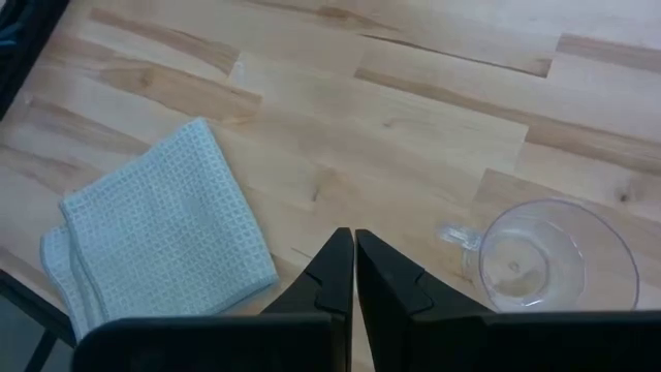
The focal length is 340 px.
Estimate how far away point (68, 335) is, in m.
0.323
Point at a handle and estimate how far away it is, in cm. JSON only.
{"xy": [455, 233], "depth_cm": 26.1}
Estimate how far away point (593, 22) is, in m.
0.271
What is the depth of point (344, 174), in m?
0.294
